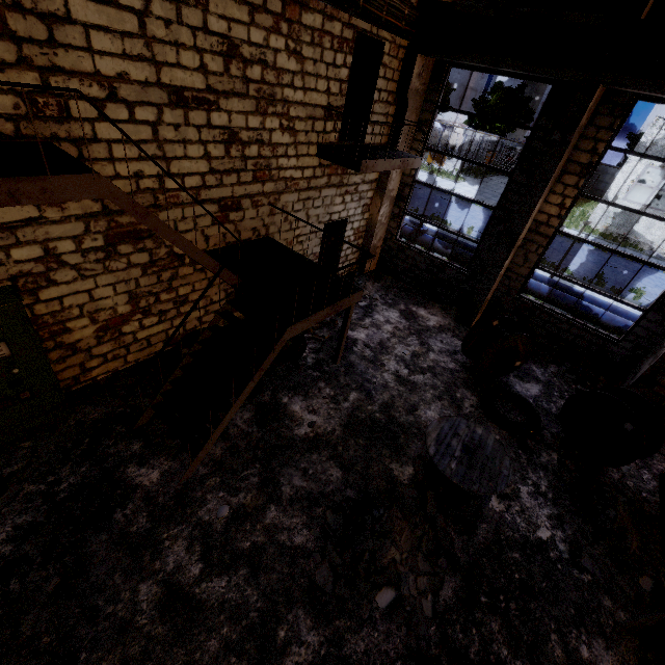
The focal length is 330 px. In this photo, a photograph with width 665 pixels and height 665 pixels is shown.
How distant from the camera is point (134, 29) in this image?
450 centimetres

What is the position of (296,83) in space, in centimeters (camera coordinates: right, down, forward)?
(-73, -508, 679)

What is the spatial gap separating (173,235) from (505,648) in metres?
7.40

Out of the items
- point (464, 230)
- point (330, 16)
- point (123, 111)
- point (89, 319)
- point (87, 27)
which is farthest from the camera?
point (464, 230)

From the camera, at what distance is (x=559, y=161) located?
25.6ft

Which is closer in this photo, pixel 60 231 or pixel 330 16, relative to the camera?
pixel 60 231

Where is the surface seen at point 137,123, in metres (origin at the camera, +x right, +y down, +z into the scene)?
(-2.97, -3.19, 5.06)

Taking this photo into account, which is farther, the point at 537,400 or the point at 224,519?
the point at 537,400

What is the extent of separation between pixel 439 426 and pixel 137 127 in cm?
718

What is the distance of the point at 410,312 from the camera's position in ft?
36.3

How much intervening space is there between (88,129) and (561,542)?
9.94 meters

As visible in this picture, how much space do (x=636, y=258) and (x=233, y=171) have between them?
31.9 ft

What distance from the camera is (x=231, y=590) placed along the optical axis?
4.48 m

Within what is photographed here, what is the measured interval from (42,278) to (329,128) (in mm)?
6756

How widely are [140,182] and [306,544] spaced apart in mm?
6365

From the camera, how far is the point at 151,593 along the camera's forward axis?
14.1 ft

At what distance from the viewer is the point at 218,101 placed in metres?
5.80

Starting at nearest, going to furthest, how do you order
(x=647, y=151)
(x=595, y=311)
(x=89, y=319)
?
1. (x=89, y=319)
2. (x=595, y=311)
3. (x=647, y=151)

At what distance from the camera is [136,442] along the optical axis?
587 cm

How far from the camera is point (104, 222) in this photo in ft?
17.7

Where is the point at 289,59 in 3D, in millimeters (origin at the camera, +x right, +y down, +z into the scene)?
(-832, -5262, 6414)

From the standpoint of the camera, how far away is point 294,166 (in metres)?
7.87

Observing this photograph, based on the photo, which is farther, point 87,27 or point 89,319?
point 89,319
